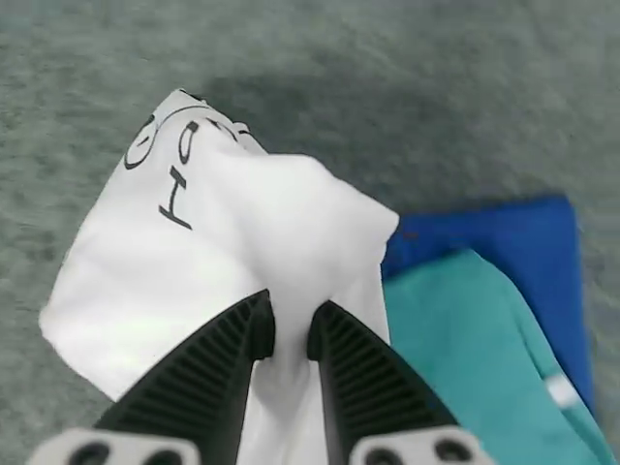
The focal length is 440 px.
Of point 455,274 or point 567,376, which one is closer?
point 455,274

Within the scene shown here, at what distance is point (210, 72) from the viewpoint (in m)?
0.242

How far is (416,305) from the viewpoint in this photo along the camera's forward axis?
0.686 feet

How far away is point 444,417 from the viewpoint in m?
0.084

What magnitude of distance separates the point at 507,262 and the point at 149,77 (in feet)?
0.719

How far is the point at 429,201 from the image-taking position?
255mm

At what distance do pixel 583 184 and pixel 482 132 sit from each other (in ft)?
0.232

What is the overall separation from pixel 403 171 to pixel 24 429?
0.251 m

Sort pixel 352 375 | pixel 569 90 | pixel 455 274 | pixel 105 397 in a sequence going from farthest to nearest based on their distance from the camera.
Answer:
pixel 569 90, pixel 105 397, pixel 455 274, pixel 352 375

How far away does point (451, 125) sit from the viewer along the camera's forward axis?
25.7 centimetres

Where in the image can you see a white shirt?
[233,263]

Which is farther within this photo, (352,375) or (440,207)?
(440,207)

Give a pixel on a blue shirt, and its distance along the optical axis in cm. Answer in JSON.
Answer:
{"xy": [493, 233], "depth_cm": 23.8}

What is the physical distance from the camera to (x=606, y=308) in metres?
0.267

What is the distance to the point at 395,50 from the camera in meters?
0.253

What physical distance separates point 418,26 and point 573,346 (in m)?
0.199

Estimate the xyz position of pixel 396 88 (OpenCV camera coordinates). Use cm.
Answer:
(4.5, -8.3, 25.3)

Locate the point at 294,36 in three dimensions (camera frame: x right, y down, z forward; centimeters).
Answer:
(-1.4, -11.1, 24.6)

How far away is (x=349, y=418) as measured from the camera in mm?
86

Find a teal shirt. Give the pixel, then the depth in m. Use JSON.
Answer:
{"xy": [464, 328], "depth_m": 0.211}
